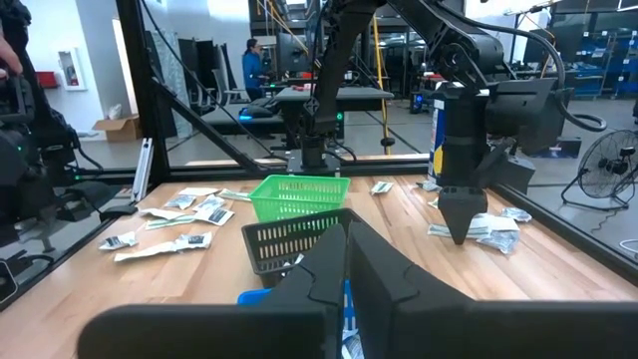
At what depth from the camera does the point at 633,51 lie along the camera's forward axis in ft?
12.122

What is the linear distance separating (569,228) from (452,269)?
0.678 ft

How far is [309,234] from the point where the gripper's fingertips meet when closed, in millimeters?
351

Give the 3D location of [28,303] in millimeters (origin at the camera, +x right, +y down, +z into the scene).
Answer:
(-336, 143, 372)

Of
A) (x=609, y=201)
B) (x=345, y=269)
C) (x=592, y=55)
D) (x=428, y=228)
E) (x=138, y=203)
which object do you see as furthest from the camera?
(x=592, y=55)

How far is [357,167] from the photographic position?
2.580 feet

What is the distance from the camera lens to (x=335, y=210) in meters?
0.464

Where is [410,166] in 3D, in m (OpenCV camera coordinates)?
(0.223, -0.036, 0.781)

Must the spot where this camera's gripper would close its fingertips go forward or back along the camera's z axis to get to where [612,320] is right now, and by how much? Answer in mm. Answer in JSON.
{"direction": "back", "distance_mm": 74}

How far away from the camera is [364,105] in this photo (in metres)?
1.379

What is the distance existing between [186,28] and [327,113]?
12.561 ft

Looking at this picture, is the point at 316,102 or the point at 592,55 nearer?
the point at 316,102

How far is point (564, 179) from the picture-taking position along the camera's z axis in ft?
7.969

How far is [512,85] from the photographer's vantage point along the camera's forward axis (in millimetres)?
372

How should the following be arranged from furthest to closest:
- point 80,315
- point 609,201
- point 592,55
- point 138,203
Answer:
point 592,55
point 609,201
point 138,203
point 80,315

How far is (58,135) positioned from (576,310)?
813 millimetres

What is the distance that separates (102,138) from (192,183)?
13.017 feet

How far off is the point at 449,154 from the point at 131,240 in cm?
49.2

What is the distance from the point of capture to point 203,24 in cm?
378.3

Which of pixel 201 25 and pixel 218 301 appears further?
pixel 201 25

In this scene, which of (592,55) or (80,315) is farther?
(592,55)

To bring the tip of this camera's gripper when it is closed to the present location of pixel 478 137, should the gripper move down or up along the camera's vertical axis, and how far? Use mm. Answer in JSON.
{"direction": "up", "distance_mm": 75}

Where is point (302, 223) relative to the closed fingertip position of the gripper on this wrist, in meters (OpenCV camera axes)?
(-0.032, 0.041, 0.338)

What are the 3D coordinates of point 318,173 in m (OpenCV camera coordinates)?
(0.001, -0.017, 0.726)

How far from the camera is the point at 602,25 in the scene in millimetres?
3659

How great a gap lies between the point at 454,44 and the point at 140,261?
50.8 cm

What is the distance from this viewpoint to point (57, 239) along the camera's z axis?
0.527 m
